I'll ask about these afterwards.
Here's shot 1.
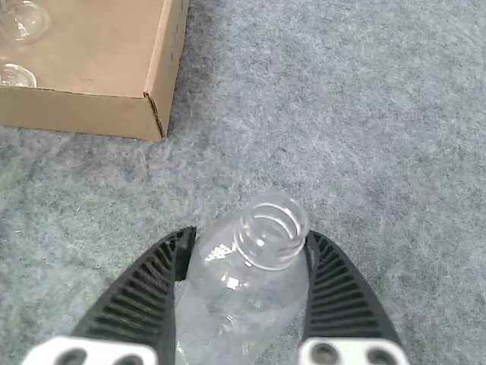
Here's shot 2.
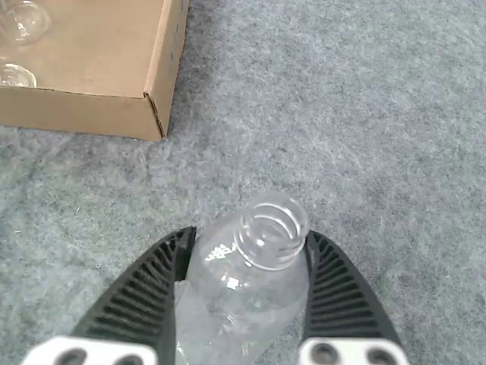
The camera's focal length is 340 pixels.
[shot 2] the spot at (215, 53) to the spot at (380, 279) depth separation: 0.043m.
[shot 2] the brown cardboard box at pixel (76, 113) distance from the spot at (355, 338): 0.181m.
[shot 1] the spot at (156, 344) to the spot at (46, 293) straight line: 0.140m.
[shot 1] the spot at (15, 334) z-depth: 0.180m.
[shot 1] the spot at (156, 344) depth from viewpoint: 0.079m.
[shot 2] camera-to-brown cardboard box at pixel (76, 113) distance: 0.194m.
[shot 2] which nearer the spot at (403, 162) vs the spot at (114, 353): The spot at (114, 353).
